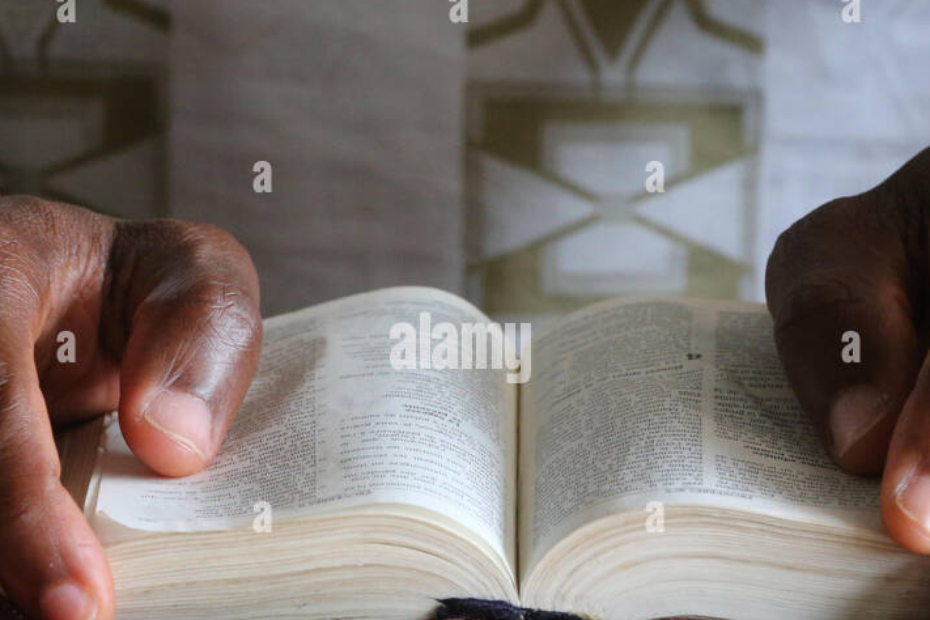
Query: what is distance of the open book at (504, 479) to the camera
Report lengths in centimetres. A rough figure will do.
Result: Its depth is about 42 centimetres.
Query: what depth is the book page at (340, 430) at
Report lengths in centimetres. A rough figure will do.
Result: 41 centimetres.
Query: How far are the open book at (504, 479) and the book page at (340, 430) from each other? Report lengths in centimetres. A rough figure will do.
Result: About 3 centimetres.
